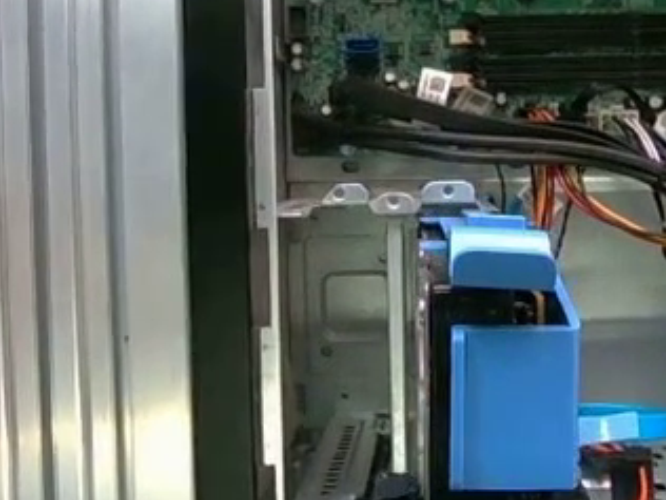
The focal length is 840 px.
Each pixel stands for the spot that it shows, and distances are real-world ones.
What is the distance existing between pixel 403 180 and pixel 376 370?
0.099m

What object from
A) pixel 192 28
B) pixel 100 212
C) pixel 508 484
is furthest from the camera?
pixel 100 212

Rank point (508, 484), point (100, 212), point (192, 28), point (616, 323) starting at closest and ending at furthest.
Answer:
point (508, 484) < point (192, 28) < point (616, 323) < point (100, 212)

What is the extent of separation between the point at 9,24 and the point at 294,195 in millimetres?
175

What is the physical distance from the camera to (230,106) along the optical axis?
0.261 metres

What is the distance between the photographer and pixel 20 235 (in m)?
0.460

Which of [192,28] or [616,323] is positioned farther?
[616,323]

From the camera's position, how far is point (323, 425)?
44.1 cm

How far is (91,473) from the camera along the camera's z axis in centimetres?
47.0

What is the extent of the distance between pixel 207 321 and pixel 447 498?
0.146m

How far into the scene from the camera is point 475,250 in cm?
13.1

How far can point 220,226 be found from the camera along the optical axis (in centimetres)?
26.5

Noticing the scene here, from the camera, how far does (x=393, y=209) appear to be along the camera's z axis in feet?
0.906

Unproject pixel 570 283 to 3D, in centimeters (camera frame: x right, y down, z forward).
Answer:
(12.3, 1.7, 42.3)

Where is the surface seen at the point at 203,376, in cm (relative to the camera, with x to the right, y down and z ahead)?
(-3.9, 3.9, 27.1)

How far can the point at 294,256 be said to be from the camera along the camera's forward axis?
1.429 ft

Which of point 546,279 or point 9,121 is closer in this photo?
point 546,279

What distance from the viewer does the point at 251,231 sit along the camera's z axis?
26.7 centimetres

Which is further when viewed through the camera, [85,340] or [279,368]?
[85,340]

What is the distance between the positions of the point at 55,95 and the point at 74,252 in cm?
8.2

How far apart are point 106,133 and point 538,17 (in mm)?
230

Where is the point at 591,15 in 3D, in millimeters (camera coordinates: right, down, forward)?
(126, -114, 389)

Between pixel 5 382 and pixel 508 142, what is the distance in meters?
0.300
